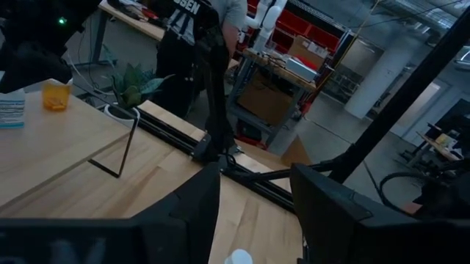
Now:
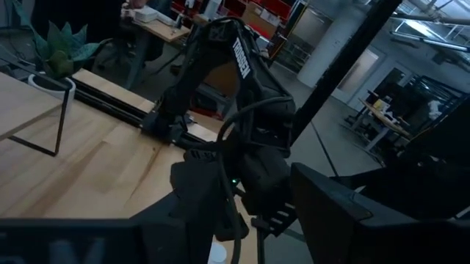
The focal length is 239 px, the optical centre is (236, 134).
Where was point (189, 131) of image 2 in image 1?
[236, 161]
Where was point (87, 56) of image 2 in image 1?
[153, 90]
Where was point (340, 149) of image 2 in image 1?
[395, 187]
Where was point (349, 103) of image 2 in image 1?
[404, 136]
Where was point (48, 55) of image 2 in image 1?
[122, 89]
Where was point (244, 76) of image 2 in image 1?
moved
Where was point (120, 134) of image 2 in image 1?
[173, 160]
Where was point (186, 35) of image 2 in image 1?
[235, 67]
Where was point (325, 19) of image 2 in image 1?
[376, 49]
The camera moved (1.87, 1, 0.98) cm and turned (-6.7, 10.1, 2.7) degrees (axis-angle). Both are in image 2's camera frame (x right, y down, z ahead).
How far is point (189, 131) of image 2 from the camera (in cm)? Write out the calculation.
Same point in image 1: (236, 161)
Lens distortion: small
Corrected for the turn = (236, 161) rotated by (6.7, -10.1, -2.7) degrees = (194, 134)
Shift in x = 194 − 189 = 5 px, too small to triangulate
Depth ≈ 86.3 cm
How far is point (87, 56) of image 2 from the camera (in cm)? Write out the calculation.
Same point in image 1: (153, 90)
Lens distortion: small
Corrected for the turn = (153, 90) rotated by (6.7, -10.1, -2.7) degrees = (96, 61)
Shift in x = 96 − 87 = 9 px, too small to triangulate
Depth ≈ 58.3 cm
